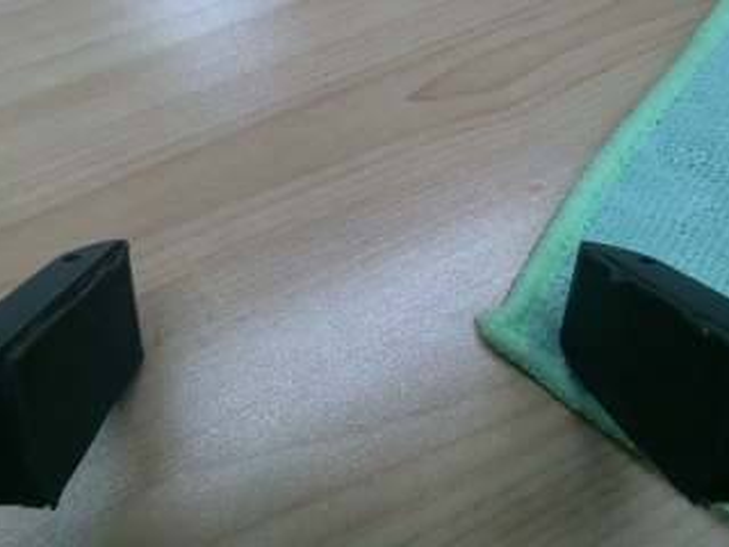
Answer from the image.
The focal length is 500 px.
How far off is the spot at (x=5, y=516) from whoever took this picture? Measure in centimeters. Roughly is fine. 8 cm
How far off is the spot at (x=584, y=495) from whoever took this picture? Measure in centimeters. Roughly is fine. 9 cm
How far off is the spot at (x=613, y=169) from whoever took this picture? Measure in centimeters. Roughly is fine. 12 cm
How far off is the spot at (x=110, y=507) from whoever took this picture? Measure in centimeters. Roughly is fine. 8 cm
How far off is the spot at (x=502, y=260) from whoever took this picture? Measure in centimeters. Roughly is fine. 11 cm
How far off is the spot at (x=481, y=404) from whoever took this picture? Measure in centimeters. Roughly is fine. 10 cm
